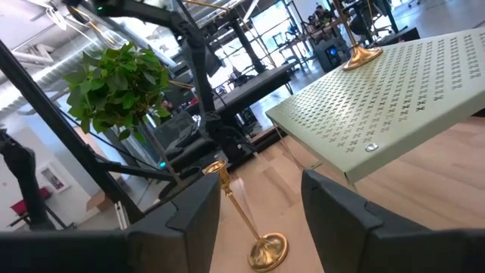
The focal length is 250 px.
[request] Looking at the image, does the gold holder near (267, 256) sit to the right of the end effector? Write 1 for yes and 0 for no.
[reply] 1
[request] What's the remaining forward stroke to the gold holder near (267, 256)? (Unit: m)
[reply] Still 0.174 metres.
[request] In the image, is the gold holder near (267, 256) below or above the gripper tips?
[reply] In the image, the gold holder near (267, 256) is below the gripper tips.
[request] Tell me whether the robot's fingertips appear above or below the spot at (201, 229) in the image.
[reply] In the image, the robot's fingertips are above the spot at (201, 229).
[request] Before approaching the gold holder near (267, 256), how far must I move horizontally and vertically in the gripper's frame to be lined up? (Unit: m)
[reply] You'd move 0.028 metres right and 0.229 metres down.
